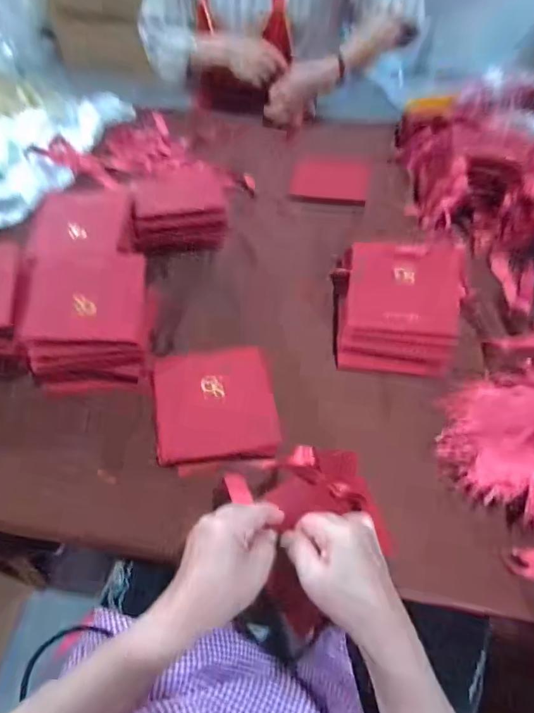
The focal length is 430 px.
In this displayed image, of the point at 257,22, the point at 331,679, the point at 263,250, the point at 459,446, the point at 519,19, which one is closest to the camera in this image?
the point at 331,679

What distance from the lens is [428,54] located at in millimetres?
2422

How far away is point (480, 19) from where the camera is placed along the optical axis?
2314 mm

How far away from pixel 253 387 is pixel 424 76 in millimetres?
2490

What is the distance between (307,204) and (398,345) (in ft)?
1.205

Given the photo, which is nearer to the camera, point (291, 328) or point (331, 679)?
point (331, 679)

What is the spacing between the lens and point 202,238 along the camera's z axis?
2.293 feet

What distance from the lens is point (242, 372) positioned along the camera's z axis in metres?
0.545

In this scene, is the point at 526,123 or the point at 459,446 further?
the point at 526,123

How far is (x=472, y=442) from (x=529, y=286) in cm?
29.5

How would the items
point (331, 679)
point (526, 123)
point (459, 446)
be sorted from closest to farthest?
point (331, 679)
point (459, 446)
point (526, 123)

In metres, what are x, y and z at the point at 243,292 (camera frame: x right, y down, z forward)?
(-0.041, -0.093, 0.702)

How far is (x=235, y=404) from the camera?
20.43 inches

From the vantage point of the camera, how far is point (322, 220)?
2.633ft

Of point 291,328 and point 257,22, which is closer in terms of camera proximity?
point 291,328

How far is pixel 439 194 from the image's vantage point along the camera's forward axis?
79.6 cm

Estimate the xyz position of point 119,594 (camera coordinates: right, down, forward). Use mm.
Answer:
(-167, 270, 441)

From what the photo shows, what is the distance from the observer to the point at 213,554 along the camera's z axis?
0.303 metres

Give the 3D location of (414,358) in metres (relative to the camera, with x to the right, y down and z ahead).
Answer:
(0.185, 0.009, 0.582)

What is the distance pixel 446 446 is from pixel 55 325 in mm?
496

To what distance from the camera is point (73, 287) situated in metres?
0.542

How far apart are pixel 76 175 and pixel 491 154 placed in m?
0.711

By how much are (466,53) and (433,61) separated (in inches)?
5.66
